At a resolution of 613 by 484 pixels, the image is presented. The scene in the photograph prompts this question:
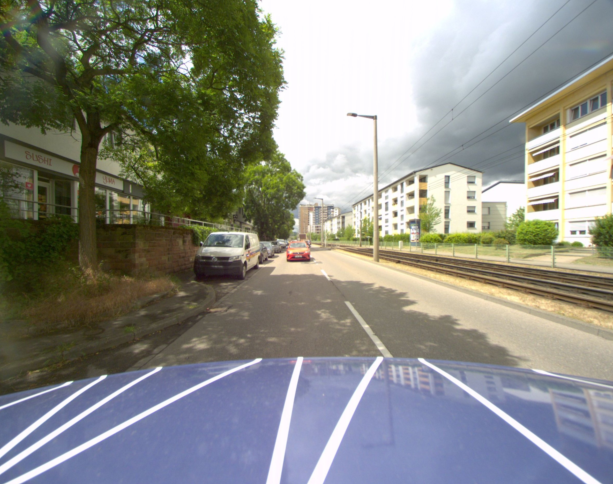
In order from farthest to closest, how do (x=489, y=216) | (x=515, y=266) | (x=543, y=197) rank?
(x=489, y=216) > (x=543, y=197) > (x=515, y=266)

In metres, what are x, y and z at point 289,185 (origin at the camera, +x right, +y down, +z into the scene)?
(-2.22, -7.21, 30.14)

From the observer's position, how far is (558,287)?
8647mm

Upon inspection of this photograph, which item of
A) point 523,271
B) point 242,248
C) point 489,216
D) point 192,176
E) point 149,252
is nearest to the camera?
point 192,176

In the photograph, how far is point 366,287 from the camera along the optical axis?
26.6 ft

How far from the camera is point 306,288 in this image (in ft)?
26.9

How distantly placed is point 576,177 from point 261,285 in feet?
98.3

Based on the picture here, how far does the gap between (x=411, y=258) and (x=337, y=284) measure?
14.4 metres

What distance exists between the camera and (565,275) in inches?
406

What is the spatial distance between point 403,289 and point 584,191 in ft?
84.2

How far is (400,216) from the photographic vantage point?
4863 centimetres

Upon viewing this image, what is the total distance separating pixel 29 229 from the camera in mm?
5232

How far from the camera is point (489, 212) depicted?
146 ft

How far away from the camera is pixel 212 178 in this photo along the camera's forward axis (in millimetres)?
5247

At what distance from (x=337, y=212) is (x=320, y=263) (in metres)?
32.9

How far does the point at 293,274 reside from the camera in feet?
36.7

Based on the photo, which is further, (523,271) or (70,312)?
(523,271)

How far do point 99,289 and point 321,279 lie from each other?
7.09 metres

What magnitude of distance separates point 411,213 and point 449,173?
920cm

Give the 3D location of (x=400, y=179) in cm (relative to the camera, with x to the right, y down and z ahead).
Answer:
(1890, -1275, 4812)

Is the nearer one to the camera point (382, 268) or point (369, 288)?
point (369, 288)

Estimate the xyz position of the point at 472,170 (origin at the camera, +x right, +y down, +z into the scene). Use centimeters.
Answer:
(2961, -1274, 4268)

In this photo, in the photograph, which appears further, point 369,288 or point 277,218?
point 277,218
